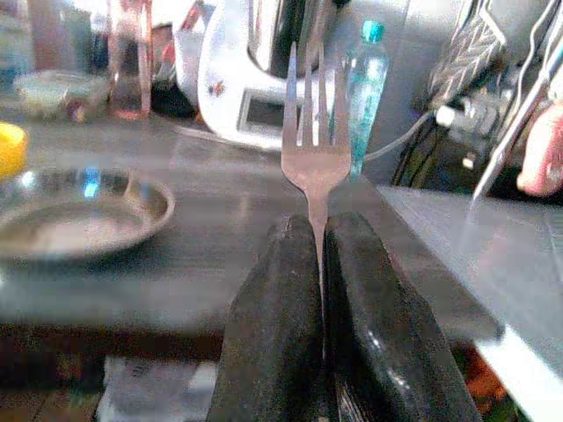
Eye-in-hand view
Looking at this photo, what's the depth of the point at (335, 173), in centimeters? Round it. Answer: 12 cm.
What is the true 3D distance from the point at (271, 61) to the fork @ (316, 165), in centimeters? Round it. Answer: 58 cm.
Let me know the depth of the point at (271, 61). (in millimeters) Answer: 648 mm.
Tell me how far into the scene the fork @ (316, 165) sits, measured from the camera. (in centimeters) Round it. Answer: 12 cm.
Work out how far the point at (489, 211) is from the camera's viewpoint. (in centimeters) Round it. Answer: 57 cm.
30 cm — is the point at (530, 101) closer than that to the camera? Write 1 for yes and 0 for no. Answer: 0
